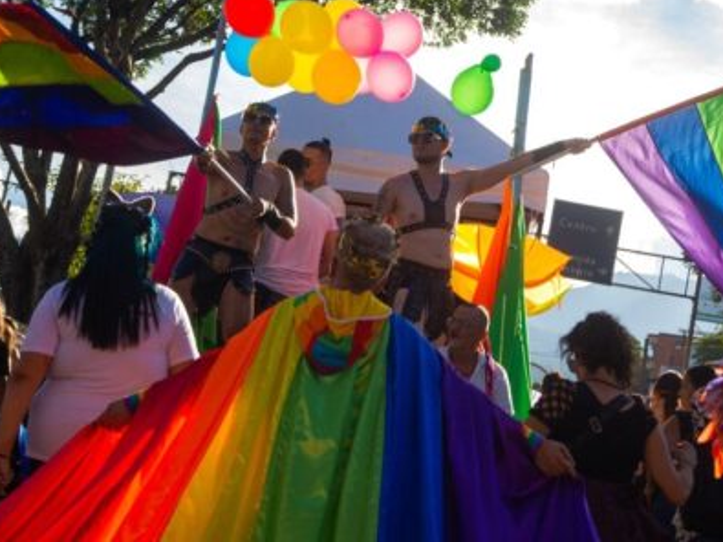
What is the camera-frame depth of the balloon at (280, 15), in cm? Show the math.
Opposite edges: (290, 0), (272, 35)
Real span parallel to the image plane: about 29.9 cm
Apparent span = sqrt((290 - 272)^2 + (35 - 0)^2) = 39 px
Focal length: about 1240 px
Distance from the camera = focal length * real span / apparent span = 1240 * 29.9 / 39 = 950.7 cm
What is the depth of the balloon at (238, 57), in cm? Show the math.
Opposite edges: (242, 35), (236, 73)
Real span parallel to the image plane: about 29.0 cm
Apparent span = sqrt((242 - 236)^2 + (73 - 35)^2) = 38 px
Distance from the camera = focal length * real span / apparent span = 1240 * 29.0 / 38 = 946.3 cm
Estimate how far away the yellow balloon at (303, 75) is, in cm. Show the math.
Opposite edges: (306, 53), (299, 93)
Real span parallel to the image plane: about 29.2 cm
Apparent span = sqrt((306 - 299)^2 + (93 - 53)^2) = 41 px
Distance from the camera = focal length * real span / apparent span = 1240 * 29.2 / 41 = 883.1 cm
